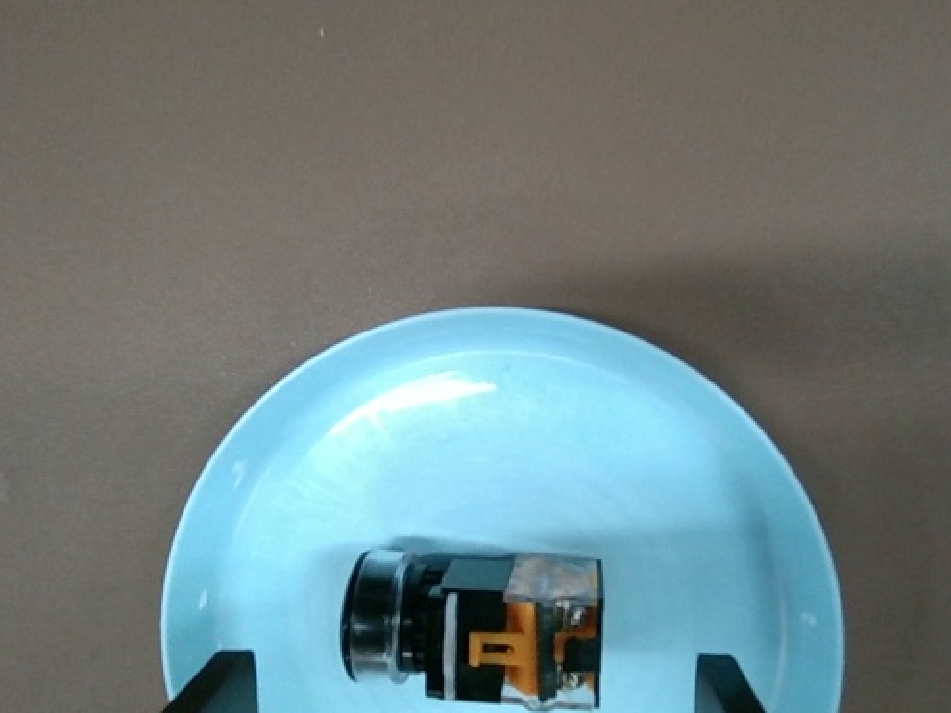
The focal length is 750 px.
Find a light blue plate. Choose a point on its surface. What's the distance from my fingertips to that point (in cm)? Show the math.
Where the fingertips would meet: pixel (476, 695), depth ≈ 16.4 cm
Light blue plate: pixel (519, 429), depth ≈ 20.4 cm
Ahead = object depth − fingertip depth = 20.4 − 16.4 = 4.0 cm
Right of the fingertips ≈ 0.9 cm
Down from the fingertips ≈ -5.8 cm
Distance = √(ahead² + right² + down²) = √(4.0² + 0.9² + (-5.8)²) = 7.1 cm
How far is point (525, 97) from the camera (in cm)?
20.4
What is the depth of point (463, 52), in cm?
20.4
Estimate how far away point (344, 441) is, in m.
0.207
